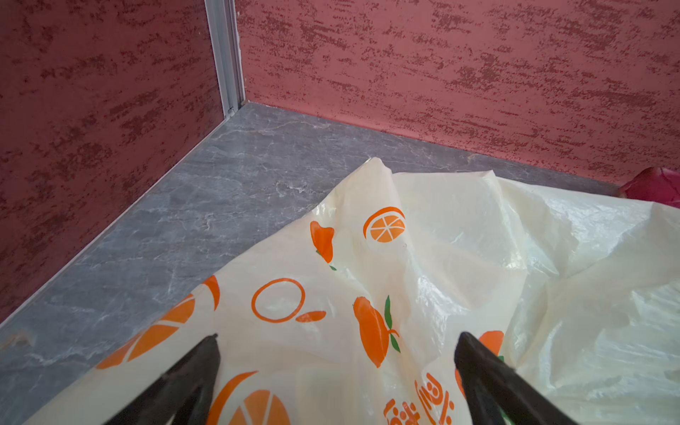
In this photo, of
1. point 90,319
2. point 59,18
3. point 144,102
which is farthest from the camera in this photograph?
point 144,102

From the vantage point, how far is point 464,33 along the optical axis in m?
0.37

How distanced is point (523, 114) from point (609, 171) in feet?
0.72

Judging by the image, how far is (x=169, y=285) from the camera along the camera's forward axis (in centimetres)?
20.2

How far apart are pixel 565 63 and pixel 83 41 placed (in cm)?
61.3

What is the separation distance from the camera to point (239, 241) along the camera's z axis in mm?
241

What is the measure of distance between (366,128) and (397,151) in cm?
8.0

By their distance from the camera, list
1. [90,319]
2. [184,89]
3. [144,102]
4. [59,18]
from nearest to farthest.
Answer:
[90,319]
[59,18]
[144,102]
[184,89]

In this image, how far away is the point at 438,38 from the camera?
37.5cm

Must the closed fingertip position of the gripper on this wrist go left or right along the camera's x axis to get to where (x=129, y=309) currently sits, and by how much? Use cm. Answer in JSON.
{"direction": "left", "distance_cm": 16.2}

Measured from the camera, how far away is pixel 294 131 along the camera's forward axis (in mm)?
402

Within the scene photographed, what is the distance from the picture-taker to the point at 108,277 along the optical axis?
0.654 feet

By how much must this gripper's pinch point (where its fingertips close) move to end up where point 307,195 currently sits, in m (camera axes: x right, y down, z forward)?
(-0.037, -0.068, 0.207)

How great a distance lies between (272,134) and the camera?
0.39 m

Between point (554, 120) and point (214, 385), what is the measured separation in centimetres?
58.4

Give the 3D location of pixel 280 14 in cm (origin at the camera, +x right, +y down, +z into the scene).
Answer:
(-9.2, -30.3, 39.1)

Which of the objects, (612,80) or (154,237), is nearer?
(154,237)

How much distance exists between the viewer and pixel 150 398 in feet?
0.21

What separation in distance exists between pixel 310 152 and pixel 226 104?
23.0 centimetres

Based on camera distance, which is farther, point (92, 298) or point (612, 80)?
point (612, 80)

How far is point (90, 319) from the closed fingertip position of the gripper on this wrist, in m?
0.20

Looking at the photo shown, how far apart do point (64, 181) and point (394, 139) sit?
43.5 centimetres

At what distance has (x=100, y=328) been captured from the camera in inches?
6.84

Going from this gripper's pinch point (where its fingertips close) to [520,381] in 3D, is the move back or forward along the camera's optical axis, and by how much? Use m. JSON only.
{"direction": "back", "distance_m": 0.026}

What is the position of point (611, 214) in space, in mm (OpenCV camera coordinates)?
(224, 3, 193)

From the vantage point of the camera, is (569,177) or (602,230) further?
(569,177)

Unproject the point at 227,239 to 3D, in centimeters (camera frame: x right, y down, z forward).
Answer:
(-11.0, 2.7, 24.1)
